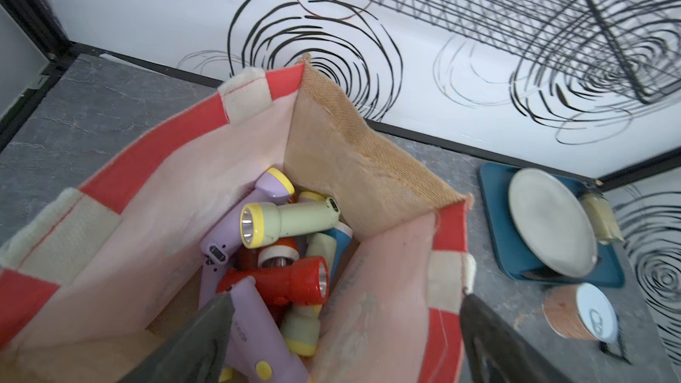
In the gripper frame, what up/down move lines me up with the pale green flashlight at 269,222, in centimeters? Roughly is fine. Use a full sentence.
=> The up/down move of the end effector in its own frame that lines it up with the pale green flashlight at 269,222 is 10 centimeters down.
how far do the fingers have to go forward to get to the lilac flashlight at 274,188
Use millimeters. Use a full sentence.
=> Moving straight along its axis, the tool tip reaches the level of the lilac flashlight at 274,188 after 214 millimeters.
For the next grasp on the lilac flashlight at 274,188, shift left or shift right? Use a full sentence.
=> With respect to the fingers, the lilac flashlight at 274,188 is located on the left.
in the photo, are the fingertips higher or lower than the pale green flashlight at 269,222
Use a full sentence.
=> The fingertips are lower in the photo.
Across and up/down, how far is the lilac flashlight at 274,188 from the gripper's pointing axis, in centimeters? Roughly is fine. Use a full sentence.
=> The sideways and vertical offset from the gripper's axis to the lilac flashlight at 274,188 is 9 centimeters left and 10 centimeters down.
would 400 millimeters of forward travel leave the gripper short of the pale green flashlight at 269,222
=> no
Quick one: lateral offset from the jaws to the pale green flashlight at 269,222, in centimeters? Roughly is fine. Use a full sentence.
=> Measured left/right from the fingertips, the pale green flashlight at 269,222 sits 8 centimeters left.
